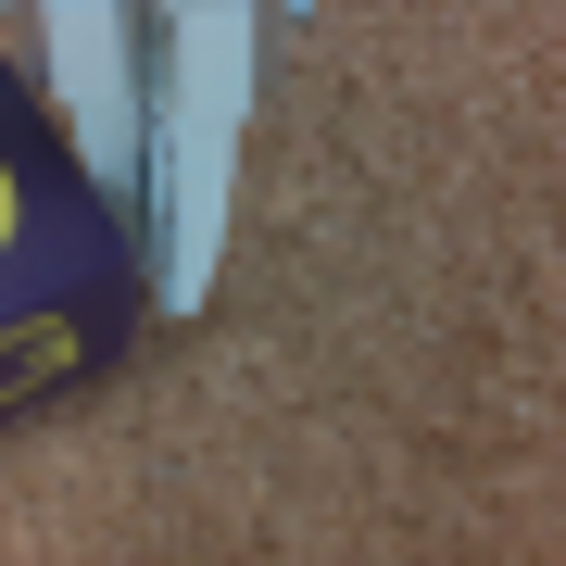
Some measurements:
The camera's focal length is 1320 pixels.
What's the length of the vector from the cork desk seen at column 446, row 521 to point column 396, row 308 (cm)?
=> Approximately 3.1 cm.
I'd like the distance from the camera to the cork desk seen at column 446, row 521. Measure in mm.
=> That's 182 mm.
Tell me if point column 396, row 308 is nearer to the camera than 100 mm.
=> no
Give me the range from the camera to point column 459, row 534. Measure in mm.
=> Estimated at 182 mm.
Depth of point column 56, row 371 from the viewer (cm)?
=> Roughly 16.9 cm from the viewpoint.
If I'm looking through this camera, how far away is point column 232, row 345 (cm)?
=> About 18.9 cm.
